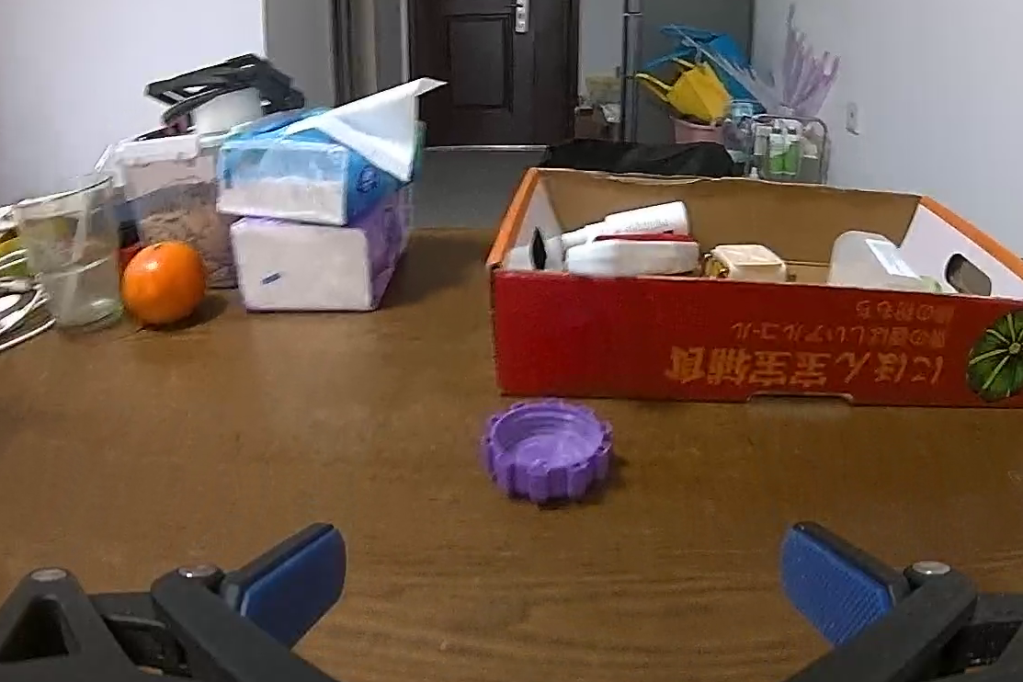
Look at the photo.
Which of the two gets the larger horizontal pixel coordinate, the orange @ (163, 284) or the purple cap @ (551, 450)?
The purple cap.
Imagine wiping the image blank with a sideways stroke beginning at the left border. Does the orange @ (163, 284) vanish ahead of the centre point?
Yes.
